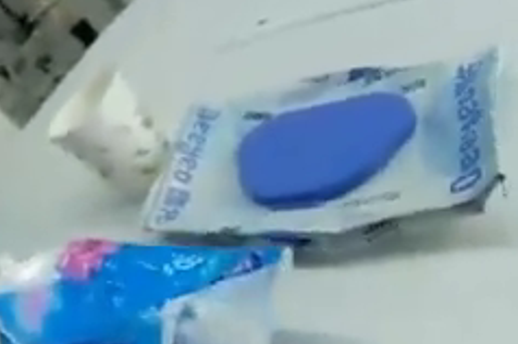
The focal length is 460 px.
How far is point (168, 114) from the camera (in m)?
0.409
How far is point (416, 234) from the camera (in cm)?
18.1
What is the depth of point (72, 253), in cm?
19.7
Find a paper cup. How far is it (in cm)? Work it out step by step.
Location: (101, 125)
Opposite edges: (88, 165), (142, 111)
Size in the image = √((142 - 88)² + (165 - 111)²) = 76 px
Real size ≈ 5.2 cm
Distance = focal length · real size / size in the image = 460 · 5.2 / 76 = 31.5 cm
